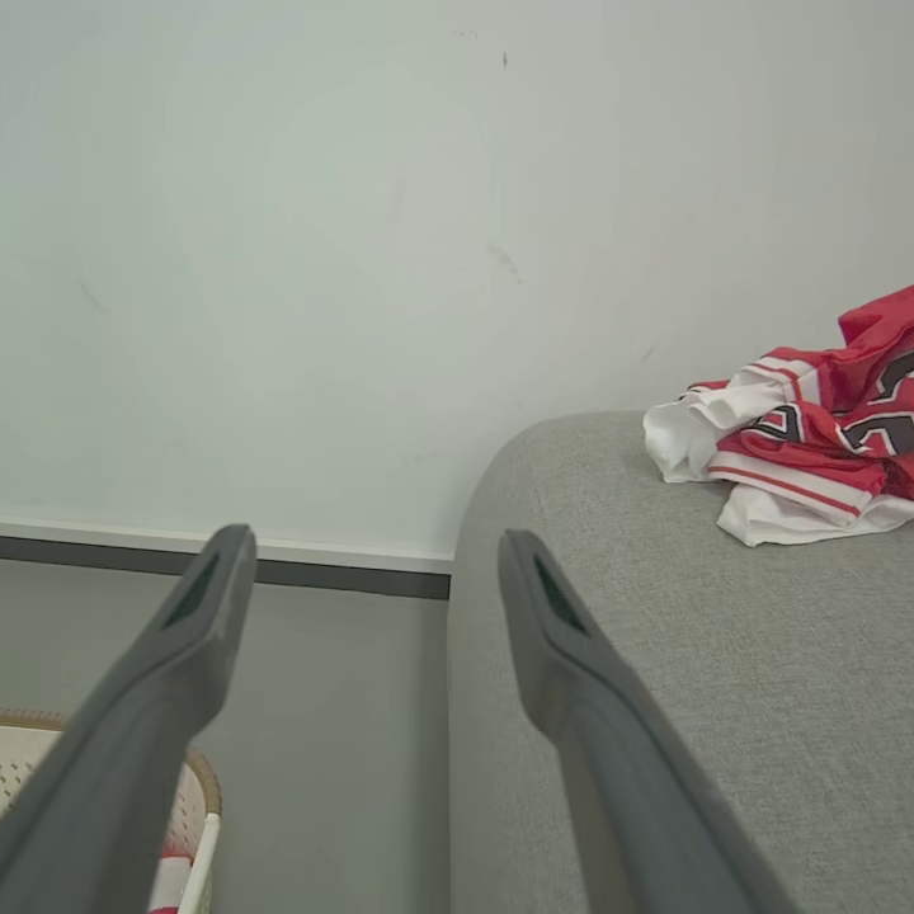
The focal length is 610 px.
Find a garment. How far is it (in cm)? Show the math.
Position in the image: (834, 427)
Endpoints: (805, 351), (879, 531)
Apparent size = sqrt((879 - 805)^2 + (531 - 351)^2) = 195 px
Actual size ≈ 10.9 cm
Distance = focal length * actual size / apparent size = 610 * 10.9 / 195 = 34.1 cm
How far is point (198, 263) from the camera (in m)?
0.623
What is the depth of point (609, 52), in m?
0.501
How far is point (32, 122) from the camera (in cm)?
56.6
